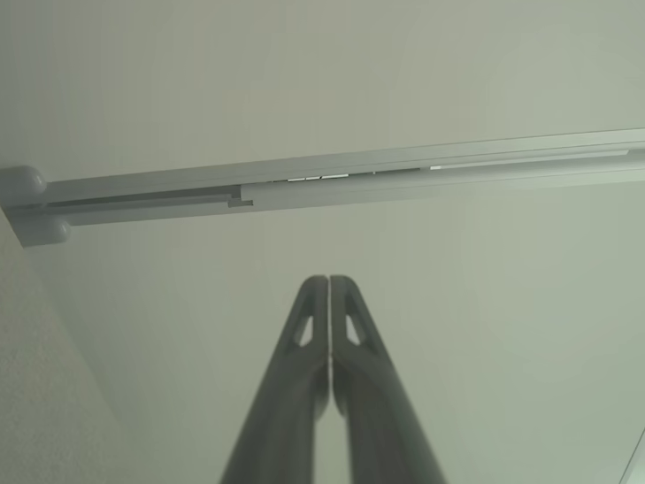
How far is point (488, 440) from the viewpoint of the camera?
88.2cm

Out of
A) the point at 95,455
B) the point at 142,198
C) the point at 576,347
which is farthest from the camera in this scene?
the point at 576,347

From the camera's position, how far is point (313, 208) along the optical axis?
24.01 inches

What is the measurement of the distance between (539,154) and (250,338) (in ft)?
1.699

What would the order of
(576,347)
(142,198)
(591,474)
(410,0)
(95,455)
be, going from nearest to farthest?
1. (95,455)
2. (410,0)
3. (142,198)
4. (576,347)
5. (591,474)

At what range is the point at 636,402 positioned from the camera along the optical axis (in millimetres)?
851

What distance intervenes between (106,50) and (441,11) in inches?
14.79

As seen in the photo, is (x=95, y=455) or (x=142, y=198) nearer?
(x=95, y=455)

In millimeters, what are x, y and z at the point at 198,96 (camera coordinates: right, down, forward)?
(-145, -173, 520)

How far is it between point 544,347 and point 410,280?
0.988 ft

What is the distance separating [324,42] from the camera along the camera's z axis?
0.495 meters

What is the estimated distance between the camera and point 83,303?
2.197 ft

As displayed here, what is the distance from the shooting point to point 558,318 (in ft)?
2.376

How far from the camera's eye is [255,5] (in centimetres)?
47.3

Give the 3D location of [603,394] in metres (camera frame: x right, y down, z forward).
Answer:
(0.570, 0.308, 0.830)

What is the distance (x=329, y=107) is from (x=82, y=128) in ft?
0.989

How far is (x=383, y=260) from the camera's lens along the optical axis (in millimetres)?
657

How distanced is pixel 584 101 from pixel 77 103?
0.624 m

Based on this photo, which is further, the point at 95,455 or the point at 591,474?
the point at 591,474

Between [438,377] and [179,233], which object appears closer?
[179,233]

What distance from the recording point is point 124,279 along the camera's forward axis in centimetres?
65.2

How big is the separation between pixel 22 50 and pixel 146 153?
0.166 meters

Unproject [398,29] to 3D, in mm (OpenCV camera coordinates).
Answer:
(87, -240, 491)
